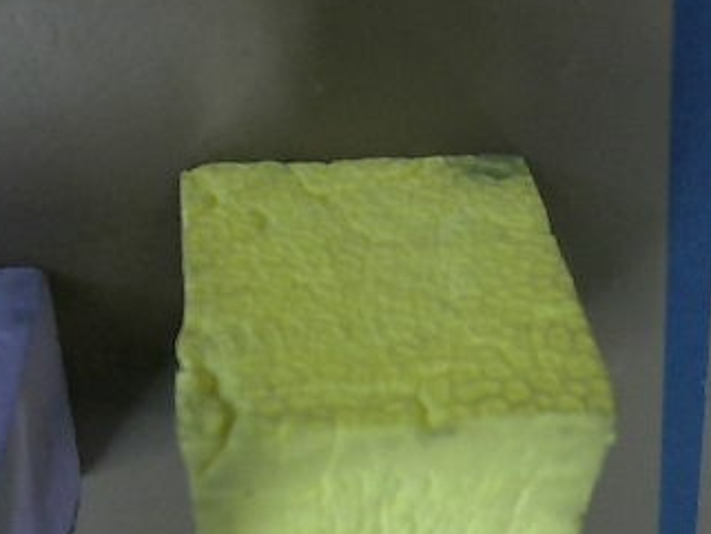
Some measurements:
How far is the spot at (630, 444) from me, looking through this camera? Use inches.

9.3

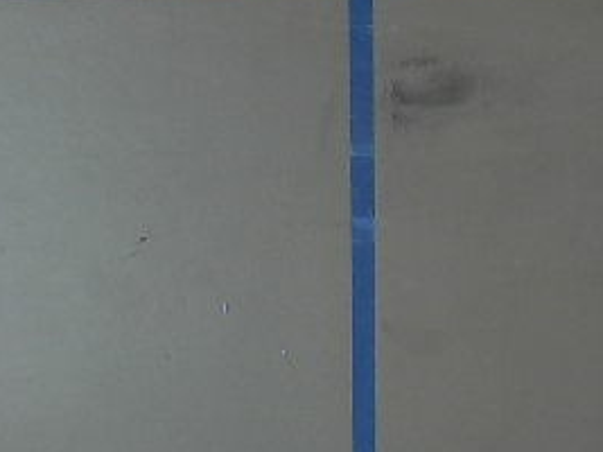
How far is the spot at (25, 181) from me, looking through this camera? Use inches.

17.4

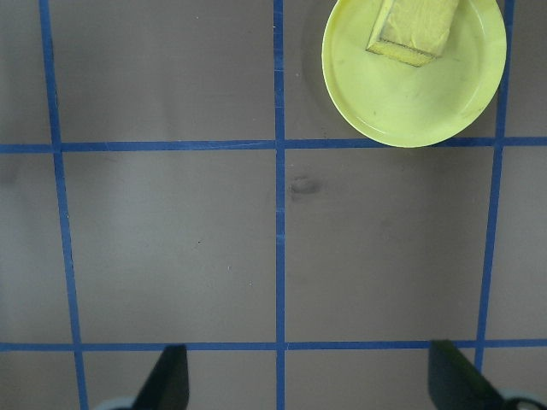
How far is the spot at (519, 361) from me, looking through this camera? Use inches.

18.8

